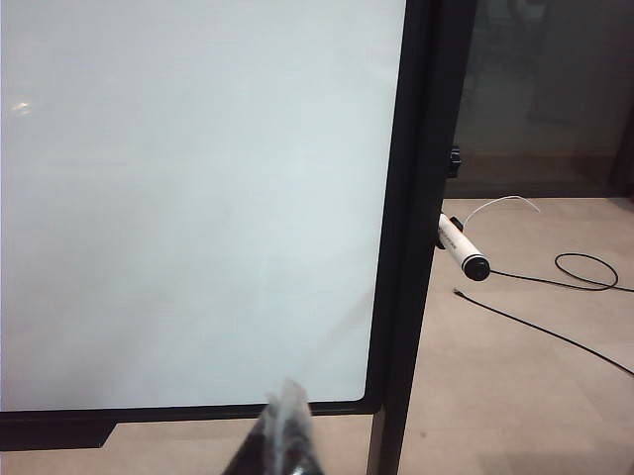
From the tips of the fingers, how far forward along the approach axis is the pen at (462, 247)? In cm, please.
Answer: 17.4 centimeters
You're trying to reach the whiteboard at (198, 198). Move left or right?
Answer: left
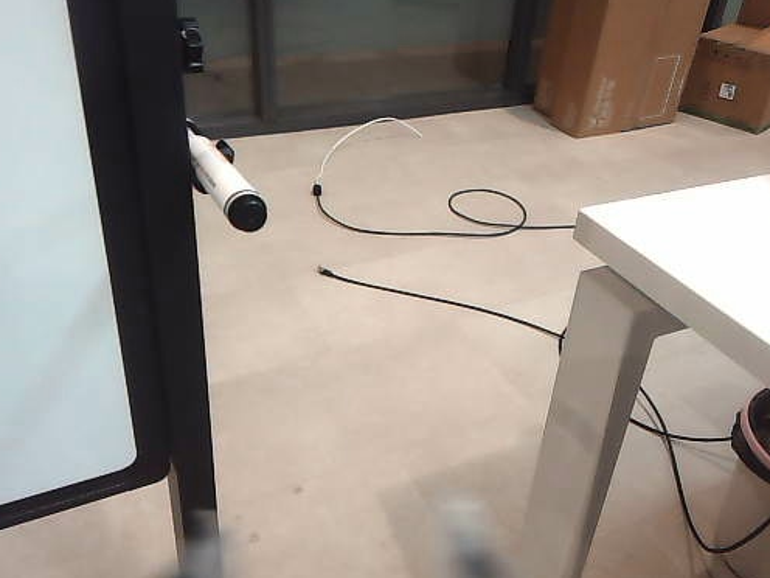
From the tips of the fingers, how far forward along the approach axis is the pen at (222, 181)? In cm, please.
Answer: 18.8 centimeters
You're trying to reach the pen at (222, 181). Move left or right?
Answer: left
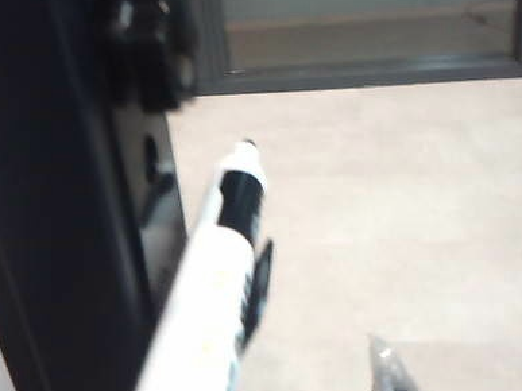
From the tips of the fingers, how far forward along the approach axis is the black clamp-like fitting at (146, 35)? In cm, please.
Answer: 2.0 centimeters
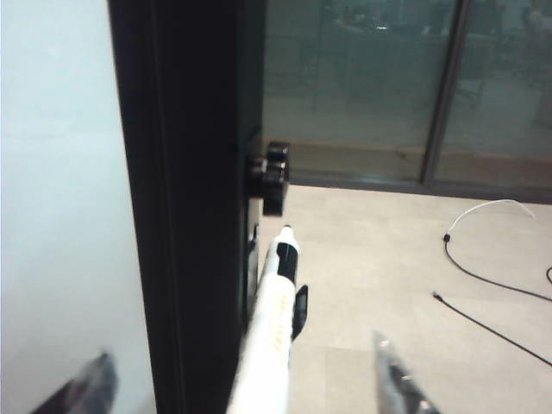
From the tips of the fingers, how far forward along the approach axis is the pen at (274, 320)? In cm, please.
Answer: 2.6 centimeters
